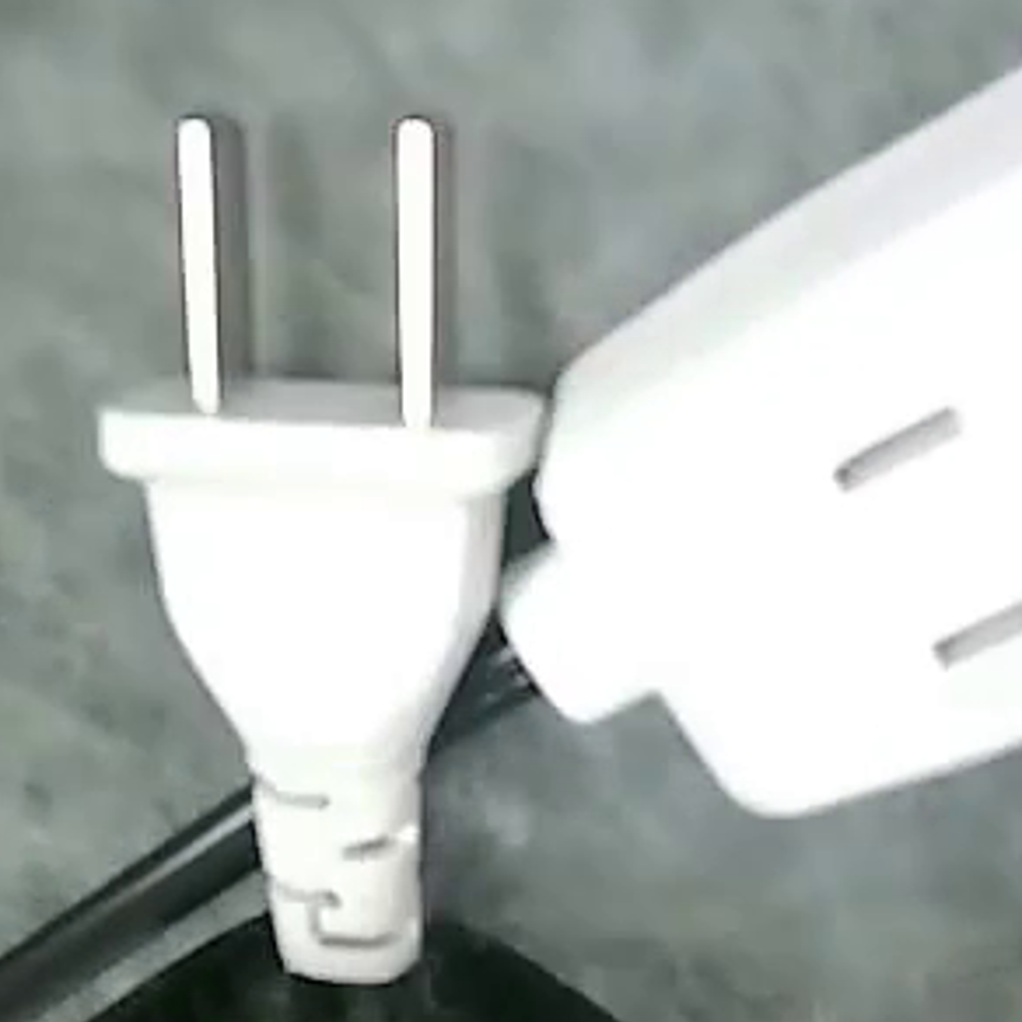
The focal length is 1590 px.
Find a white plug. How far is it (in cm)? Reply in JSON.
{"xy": [323, 512], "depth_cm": 9.1}
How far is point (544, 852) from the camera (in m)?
0.12
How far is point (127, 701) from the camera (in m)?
0.12
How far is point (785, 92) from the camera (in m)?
0.10
